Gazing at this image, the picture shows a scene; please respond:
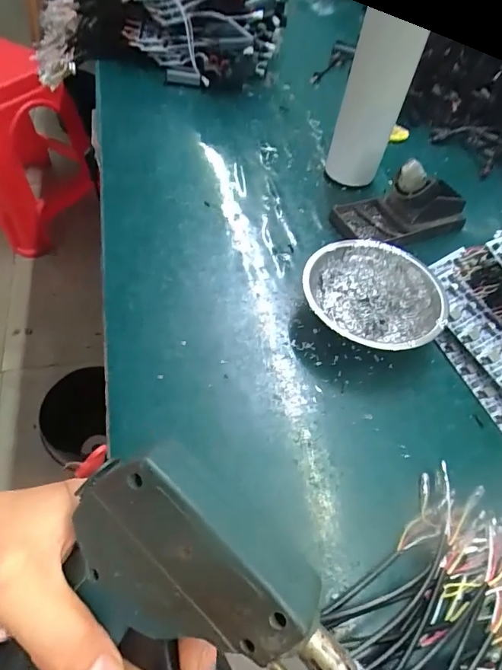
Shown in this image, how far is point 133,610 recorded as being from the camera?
15.5cm

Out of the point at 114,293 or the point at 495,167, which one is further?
the point at 495,167

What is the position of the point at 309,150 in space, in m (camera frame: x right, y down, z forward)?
(0.076, -0.241, 0.557)

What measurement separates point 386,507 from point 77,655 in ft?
0.748

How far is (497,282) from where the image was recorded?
390 millimetres

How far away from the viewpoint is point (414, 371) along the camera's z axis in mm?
380

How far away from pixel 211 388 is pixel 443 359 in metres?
0.211

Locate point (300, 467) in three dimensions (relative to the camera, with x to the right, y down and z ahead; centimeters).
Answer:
(3.8, 10.1, 32.3)

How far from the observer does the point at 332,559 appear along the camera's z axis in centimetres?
28.7

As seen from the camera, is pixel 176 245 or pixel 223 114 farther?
pixel 223 114

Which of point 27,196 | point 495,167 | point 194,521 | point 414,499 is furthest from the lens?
point 27,196

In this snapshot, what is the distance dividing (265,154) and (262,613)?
51.9cm

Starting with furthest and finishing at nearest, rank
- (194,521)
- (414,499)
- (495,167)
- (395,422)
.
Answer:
(495,167) > (395,422) > (414,499) > (194,521)

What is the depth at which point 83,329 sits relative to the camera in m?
1.178

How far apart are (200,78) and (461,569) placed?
632 mm

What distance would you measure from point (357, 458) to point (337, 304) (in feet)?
0.482

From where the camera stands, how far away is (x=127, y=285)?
0.403 meters

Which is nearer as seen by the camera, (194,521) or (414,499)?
(194,521)

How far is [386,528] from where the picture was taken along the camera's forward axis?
0.301 metres

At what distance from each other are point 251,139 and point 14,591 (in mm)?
557

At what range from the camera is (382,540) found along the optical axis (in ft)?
0.968

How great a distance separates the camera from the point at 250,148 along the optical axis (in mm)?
567

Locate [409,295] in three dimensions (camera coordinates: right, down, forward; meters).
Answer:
(0.152, -0.038, 0.410)
